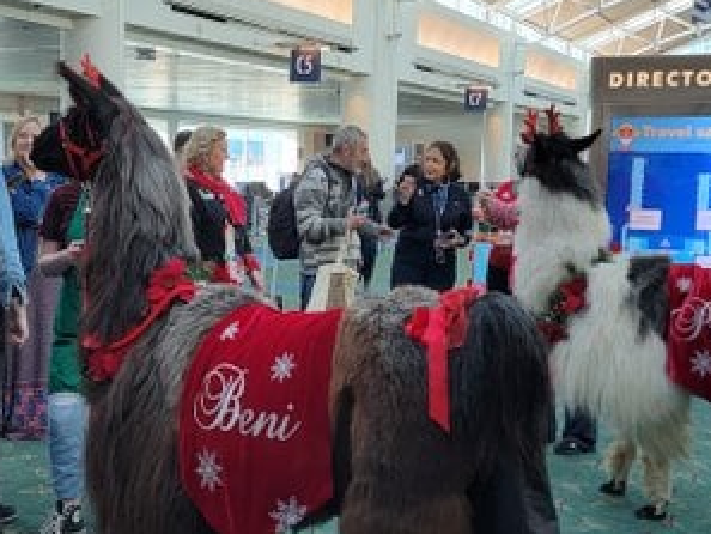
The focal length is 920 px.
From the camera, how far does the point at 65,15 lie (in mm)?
10958

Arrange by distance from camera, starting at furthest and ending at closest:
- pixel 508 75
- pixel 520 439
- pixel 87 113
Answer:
pixel 508 75 > pixel 87 113 > pixel 520 439

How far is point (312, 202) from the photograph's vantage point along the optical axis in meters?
5.15

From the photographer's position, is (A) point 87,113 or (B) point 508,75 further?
(B) point 508,75

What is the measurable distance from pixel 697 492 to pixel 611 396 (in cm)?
93

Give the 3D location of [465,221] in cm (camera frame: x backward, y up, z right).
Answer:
(-545, 26, 63)

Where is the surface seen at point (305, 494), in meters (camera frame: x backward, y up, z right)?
(-1.89, -0.47, -0.11)

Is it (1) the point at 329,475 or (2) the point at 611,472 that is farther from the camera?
(2) the point at 611,472

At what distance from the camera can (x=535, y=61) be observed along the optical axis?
1049 inches

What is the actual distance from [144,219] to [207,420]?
54 cm

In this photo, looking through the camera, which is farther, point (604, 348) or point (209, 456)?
point (604, 348)

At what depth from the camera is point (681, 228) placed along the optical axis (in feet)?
19.0

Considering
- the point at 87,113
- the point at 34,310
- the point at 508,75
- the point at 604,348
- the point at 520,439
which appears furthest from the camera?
the point at 508,75

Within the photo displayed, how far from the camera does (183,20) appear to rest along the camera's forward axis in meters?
12.5

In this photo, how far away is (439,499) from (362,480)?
151 millimetres

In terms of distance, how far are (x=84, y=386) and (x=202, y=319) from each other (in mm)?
383

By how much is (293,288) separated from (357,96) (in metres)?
8.59

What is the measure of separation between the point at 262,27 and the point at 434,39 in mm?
7456

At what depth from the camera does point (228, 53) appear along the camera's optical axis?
1428 centimetres

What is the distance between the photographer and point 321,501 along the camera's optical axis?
6.20 feet

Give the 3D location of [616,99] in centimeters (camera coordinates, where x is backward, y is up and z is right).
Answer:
(-581, 101, 157)

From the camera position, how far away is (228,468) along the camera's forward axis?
1924 millimetres

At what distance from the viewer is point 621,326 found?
3.54 meters
